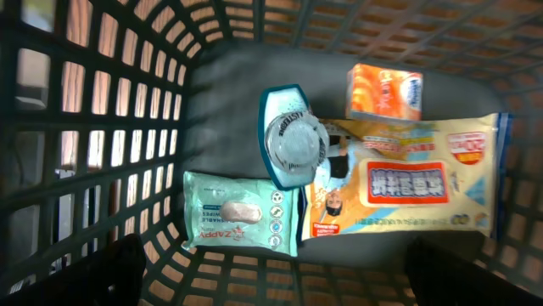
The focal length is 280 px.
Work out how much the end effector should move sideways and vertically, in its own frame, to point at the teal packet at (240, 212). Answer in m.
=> left: 0.034 m; down: 0.112 m
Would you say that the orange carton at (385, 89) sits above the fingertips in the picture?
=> yes
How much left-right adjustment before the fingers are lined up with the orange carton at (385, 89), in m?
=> right: 0.113 m
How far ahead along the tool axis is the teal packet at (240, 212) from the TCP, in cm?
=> 16.2 cm
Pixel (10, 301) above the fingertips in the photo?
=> no
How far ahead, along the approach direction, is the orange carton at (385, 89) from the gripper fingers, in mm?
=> 206 mm
